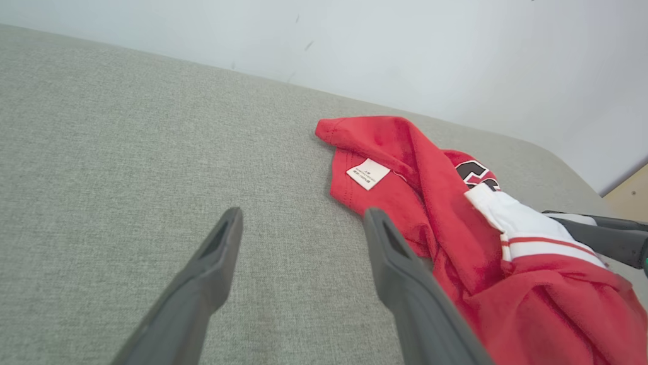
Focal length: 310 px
Query: In this picture, how far from the camera is the surface at x=493, y=34?
Result: 0.607 m
Query: Depth estimate for the surface at x=458, y=148, please.
Result: 0.419 m
Query: The surface at x=471, y=142: more than 0.22 m from the lens or not? (yes/no)
Result: Yes
Query: Could you work out the distance between the surface at x=199, y=97 and the surface at x=471, y=142?
Result: 0.378 m
Query: Check which of the surface at x=65, y=263 and the surface at x=199, y=97 is farther from the camera.
Result: The surface at x=199, y=97
Query: Measure the surface at x=458, y=148 to the surface at x=493, y=34, straight line.
Result: 0.338 m
Query: does the surface at x=271, y=118 sit further than 0.39 m away from the lens
(yes/no)
Result: No
